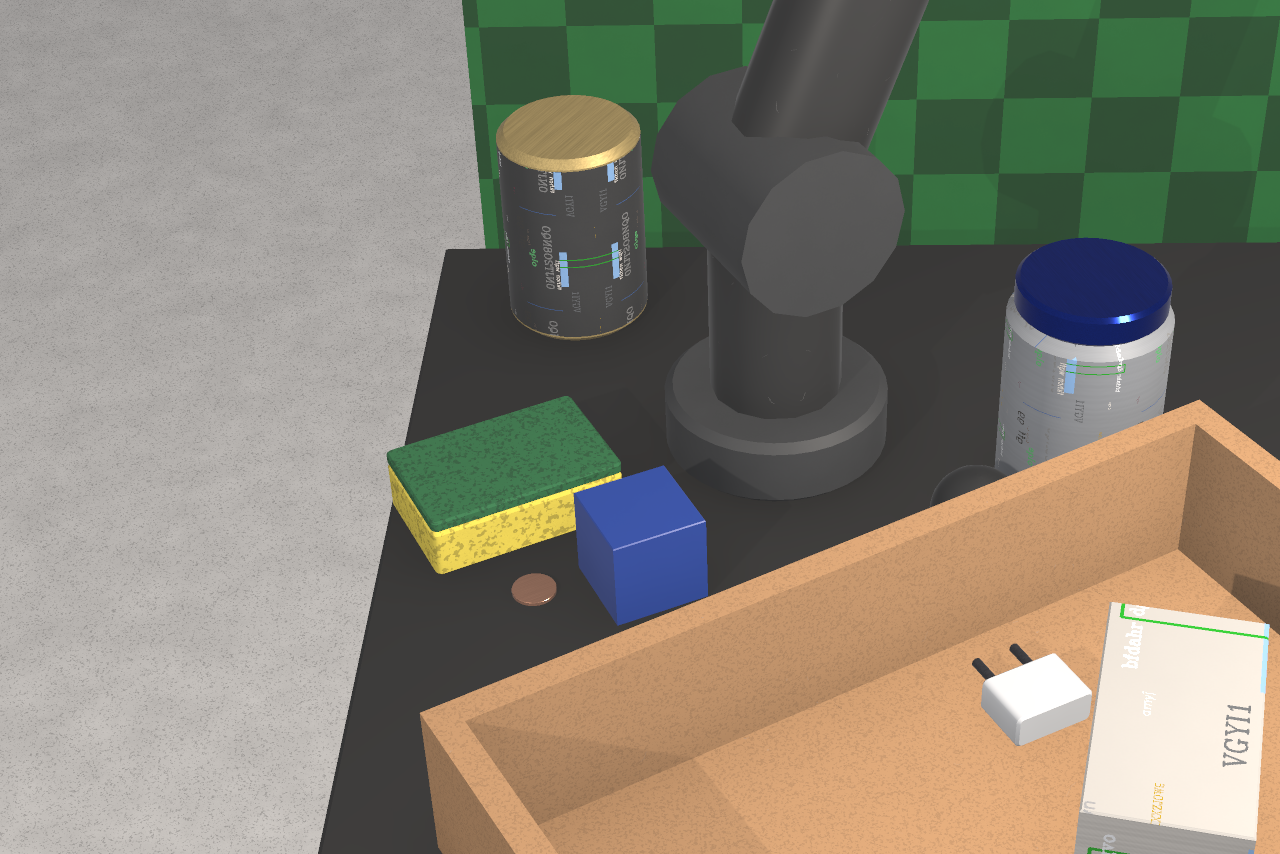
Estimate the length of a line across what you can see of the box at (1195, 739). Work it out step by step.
True size ≈ 6.1 cm
Edges: (1091, 727), (1261, 747)
Size in pixels = √((1261 - 1091)² + (747 - 727)²) = 171 px
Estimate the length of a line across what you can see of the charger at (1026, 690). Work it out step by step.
True size ≈ 4.1 cm
Edges: (983, 708), (1073, 672)
Size in pixels = √((1073 - 983)² + (708 - 672)²) = 97 px
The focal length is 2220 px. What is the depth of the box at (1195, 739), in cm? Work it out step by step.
Depth = focal length · true size / size in pixels = 2220 · 6.1 / 171 = 79.2 cm
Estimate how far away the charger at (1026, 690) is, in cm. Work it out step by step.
Depth = focal length · true size / size in pixels = 2220 · 4.1 / 97 = 93.8 cm
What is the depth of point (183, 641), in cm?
230.7
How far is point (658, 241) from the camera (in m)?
1.492
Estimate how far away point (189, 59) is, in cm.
334.3
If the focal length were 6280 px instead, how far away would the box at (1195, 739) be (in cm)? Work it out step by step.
Depth = focal length · true size / size in pixels = 6280 · 6.1 / 171 = 224.0 cm
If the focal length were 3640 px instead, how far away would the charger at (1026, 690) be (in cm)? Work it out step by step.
Depth = focal length · true size / size in pixels = 3640 · 4.1 / 97 = 153.9 cm
